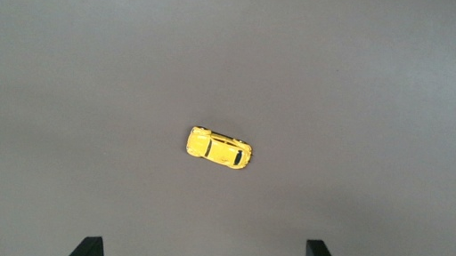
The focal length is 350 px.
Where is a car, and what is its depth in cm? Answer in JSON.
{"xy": [229, 151], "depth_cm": 55.1}
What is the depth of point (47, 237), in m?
0.622
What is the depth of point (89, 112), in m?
0.583
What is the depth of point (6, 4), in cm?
56.0
